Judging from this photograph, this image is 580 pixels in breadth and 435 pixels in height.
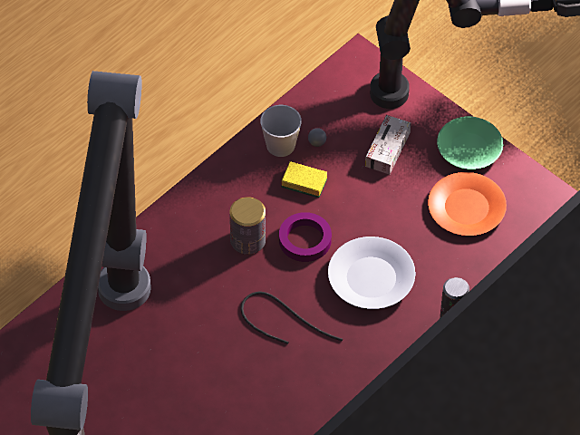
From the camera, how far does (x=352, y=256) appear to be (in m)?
5.184

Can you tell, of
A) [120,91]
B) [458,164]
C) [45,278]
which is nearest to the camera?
[120,91]

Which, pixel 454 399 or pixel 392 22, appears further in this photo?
pixel 392 22

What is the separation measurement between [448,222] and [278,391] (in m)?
0.541

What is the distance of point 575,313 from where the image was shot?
5120 millimetres

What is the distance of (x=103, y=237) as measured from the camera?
15.101 ft

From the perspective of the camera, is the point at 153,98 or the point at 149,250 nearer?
the point at 149,250

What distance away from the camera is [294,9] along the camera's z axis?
21.485 ft

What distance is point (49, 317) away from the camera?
510.1 cm

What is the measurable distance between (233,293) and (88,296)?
0.632 m

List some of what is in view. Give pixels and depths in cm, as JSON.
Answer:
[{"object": "box", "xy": [388, 144], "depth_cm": 532.1}, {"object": "plate", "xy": [467, 203], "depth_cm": 527.2}]

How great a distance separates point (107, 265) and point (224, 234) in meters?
0.325

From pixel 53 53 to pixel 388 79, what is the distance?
1374 millimetres

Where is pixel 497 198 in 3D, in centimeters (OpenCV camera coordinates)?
(43.8, -3.9, 527.0)

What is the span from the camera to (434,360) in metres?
4.632

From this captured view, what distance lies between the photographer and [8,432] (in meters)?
4.942

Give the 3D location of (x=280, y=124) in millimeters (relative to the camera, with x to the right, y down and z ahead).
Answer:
(-20, -199, 5355)

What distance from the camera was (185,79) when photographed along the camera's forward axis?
252.35 inches
